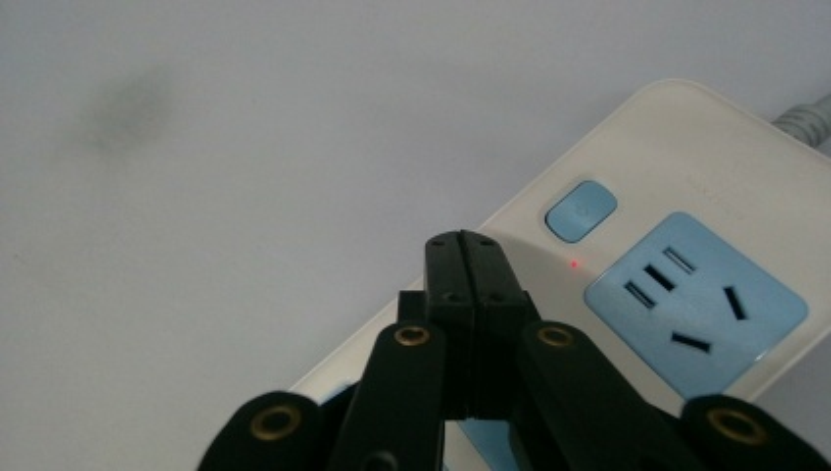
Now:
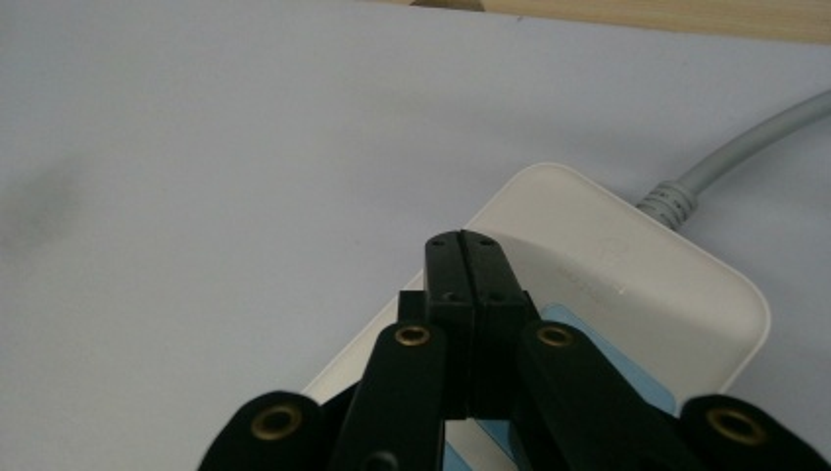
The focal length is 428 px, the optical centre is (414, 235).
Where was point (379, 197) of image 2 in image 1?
[476, 116]
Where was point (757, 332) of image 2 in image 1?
out of view
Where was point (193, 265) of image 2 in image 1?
[284, 173]
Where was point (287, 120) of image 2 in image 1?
[379, 38]
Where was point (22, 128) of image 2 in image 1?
[111, 38]
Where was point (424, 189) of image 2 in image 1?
[523, 110]
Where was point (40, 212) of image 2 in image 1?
[131, 117]
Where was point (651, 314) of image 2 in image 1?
[785, 228]
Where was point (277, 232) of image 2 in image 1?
[369, 145]
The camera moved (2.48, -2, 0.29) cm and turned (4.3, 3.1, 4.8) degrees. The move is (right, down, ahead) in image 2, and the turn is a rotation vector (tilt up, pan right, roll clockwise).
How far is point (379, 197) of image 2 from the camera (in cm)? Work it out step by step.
In image 1: (476, 116)
Lens distortion: small
With the camera's turn undone = (476, 116) rotated by (-4.3, -3.1, -4.8) degrees = (443, 147)
Shift in x = 443 - 379 = 64 px
Pixels from centre = 443 - 414 = 29 px
Depth = (focal length × move right - pixels from centre × move ahead) / shift = (428 × 2.48 - 29 × 0.29) / 64 = (1061.44 - 8.41) / 64 = 1053.03 / 64 = 16.5 cm
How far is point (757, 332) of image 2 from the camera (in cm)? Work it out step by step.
In image 1: out of view, so can't triangulate
Depth ≈ 9.4 cm
